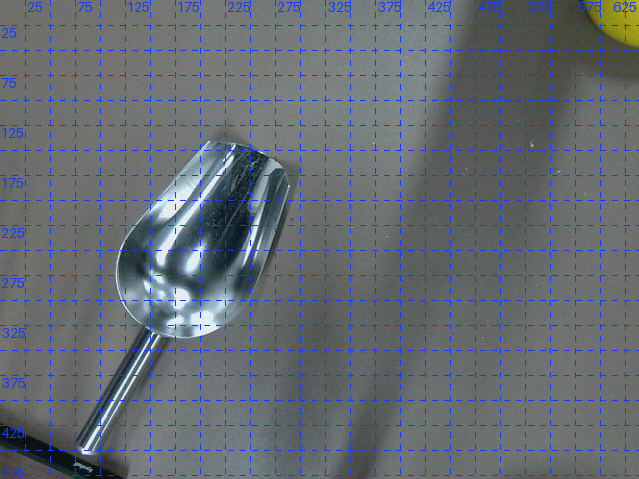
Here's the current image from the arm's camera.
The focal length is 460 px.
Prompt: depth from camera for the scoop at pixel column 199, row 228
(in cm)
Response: Roughly 33.1 cm from the viewpoint.

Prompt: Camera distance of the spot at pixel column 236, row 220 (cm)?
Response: I'd say 33.4 cm.

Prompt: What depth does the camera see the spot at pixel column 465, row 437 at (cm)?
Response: Maybe 34.0 cm.

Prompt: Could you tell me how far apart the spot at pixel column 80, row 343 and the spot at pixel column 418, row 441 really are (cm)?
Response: roughly 27.3 cm

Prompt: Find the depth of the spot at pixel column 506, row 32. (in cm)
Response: The spot at pixel column 506, row 32 sits about 33.3 cm away.

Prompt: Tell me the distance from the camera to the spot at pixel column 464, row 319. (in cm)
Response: The camera is 33.9 cm from the spot at pixel column 464, row 319.

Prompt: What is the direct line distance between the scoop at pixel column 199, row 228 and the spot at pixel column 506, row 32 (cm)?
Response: Close to 26.2 cm.

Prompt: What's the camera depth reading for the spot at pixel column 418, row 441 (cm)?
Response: Its depth is about 34.4 cm.

